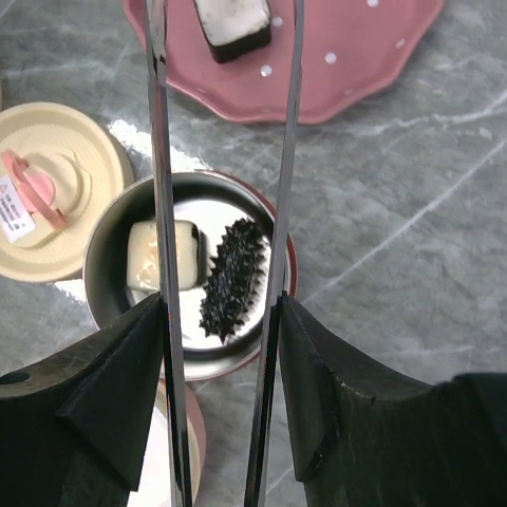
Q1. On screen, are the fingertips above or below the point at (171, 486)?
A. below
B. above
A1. B. above

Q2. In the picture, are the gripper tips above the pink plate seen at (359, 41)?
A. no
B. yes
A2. A. no

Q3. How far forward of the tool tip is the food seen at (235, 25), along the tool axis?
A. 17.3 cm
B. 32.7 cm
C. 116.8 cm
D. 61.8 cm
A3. A. 17.3 cm

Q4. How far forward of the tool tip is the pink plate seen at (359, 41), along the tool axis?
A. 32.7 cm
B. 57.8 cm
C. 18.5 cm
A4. C. 18.5 cm

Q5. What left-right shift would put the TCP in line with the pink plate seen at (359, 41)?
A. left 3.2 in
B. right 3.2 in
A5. B. right 3.2 in

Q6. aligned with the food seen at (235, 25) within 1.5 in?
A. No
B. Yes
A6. B. Yes

